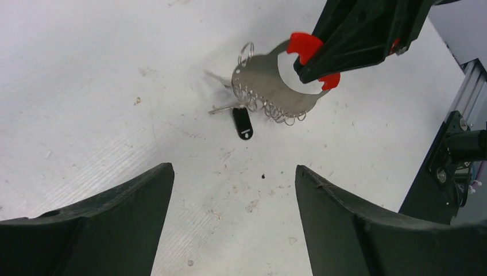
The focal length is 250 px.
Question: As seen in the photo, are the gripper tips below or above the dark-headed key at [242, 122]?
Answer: below

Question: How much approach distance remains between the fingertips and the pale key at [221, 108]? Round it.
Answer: around 16 centimeters

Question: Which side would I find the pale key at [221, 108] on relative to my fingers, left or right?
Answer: left

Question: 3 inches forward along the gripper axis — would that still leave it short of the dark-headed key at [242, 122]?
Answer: yes

